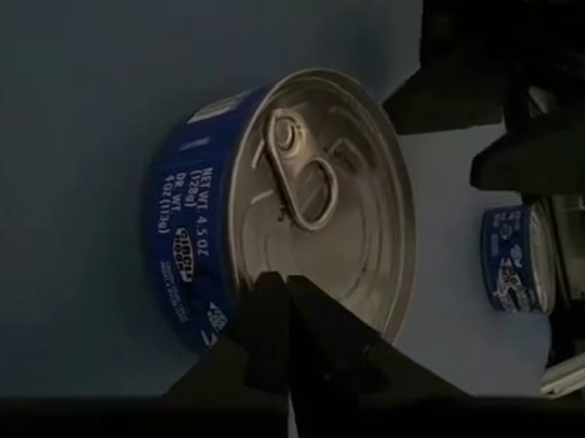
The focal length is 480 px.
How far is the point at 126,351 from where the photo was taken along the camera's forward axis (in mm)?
111

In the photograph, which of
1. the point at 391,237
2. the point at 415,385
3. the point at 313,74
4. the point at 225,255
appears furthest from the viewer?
the point at 391,237

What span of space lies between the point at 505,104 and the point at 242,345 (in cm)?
17.6

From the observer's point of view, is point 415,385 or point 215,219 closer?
point 415,385

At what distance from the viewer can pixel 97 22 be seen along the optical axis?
110 mm

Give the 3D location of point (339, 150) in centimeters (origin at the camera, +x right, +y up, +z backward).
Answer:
(1.3, 2.0, -14.3)

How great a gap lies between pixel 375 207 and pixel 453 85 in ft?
0.255

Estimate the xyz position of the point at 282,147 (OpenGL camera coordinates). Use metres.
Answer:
(-0.003, 0.018, -0.123)

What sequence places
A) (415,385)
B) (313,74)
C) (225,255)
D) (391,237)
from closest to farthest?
(415,385) < (225,255) < (313,74) < (391,237)

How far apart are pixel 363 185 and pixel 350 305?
37 millimetres

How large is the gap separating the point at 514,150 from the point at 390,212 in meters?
0.039

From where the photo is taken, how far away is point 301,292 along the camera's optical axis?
94 mm

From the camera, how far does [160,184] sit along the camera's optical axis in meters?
0.116

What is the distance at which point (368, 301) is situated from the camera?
0.488ft

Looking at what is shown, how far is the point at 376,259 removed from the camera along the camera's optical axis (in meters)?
0.153

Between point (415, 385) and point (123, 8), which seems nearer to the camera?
point (415, 385)

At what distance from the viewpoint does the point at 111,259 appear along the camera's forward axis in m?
0.109

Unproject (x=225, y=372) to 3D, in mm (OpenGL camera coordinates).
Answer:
(-9, -20, -63)

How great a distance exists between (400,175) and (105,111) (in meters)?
0.093

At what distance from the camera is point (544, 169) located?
0.149m

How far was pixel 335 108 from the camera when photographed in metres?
0.138

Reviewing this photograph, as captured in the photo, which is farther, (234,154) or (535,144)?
(535,144)
